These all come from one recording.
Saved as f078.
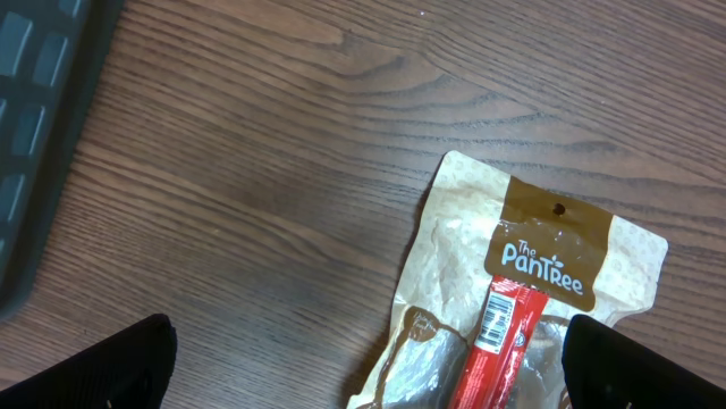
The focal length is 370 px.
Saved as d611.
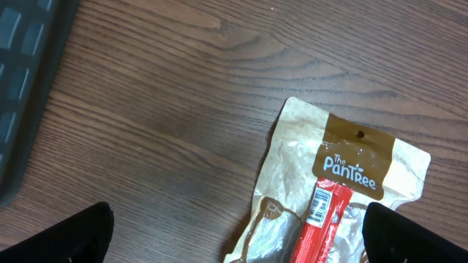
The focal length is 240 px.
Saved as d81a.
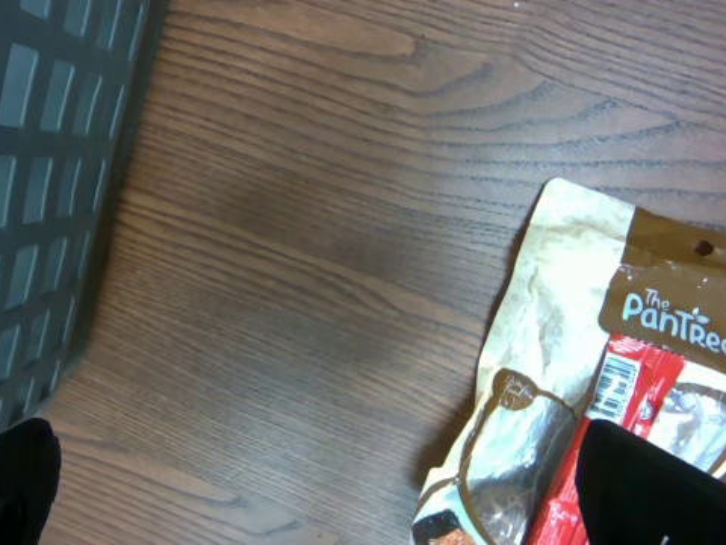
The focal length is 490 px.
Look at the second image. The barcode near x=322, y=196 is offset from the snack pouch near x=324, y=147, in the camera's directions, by 0.5 centimeters to the left, 4.3 centimeters down and 1.0 centimeters back.
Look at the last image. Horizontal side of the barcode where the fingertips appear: left
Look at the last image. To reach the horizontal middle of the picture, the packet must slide left.
